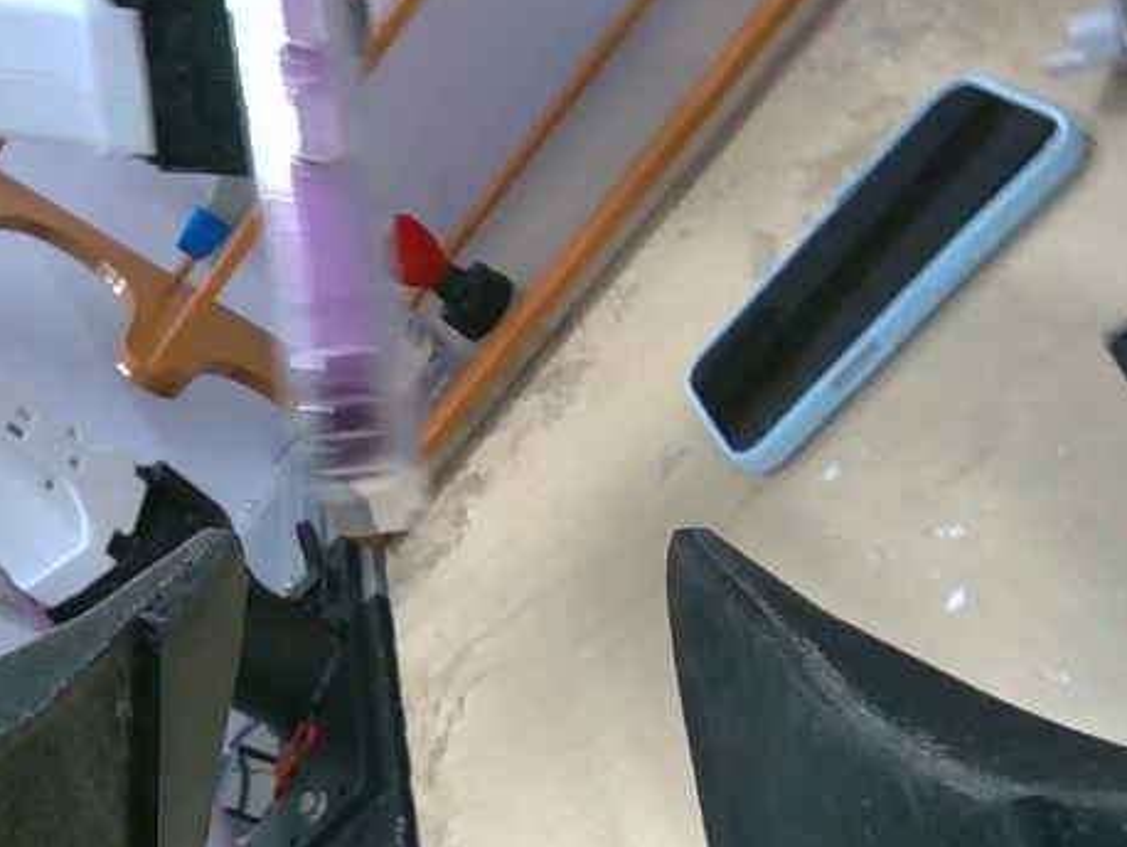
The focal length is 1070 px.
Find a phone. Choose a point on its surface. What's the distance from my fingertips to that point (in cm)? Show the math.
Where the fingertips would meet: pixel (456, 548), depth: about 15.0 cm
Phone: pixel (889, 269), depth: about 35.6 cm
Ahead = object depth - fingertip depth = 35.6 - 15.0 = 20.6 cm
Right of the fingertips: about 14.2 cm
Down from the fingertips: about -7.2 cm
Total distance = sqrt(ahead^2 + right^2 + down^2) = sqrt(20.6^2 + 14.2^2 + (-7.2)^2) = 26.0 cm
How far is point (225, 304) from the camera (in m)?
0.695
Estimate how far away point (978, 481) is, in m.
0.301
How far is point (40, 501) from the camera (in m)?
0.458
